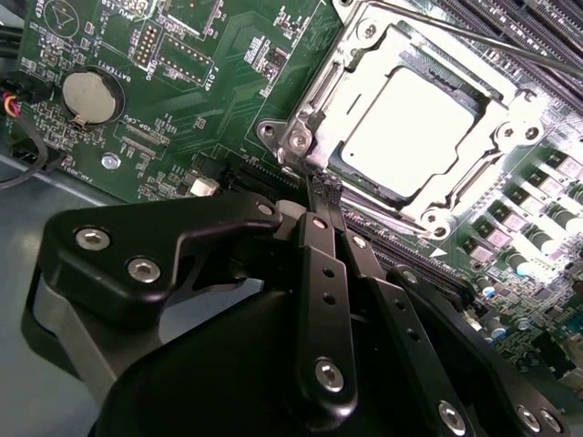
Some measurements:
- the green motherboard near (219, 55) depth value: 135 millimeters
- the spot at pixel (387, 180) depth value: 151 millimeters
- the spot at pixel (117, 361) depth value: 64 millimeters
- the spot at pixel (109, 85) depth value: 136 millimeters
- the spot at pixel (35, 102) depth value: 136 millimeters
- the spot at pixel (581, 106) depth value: 140 millimeters
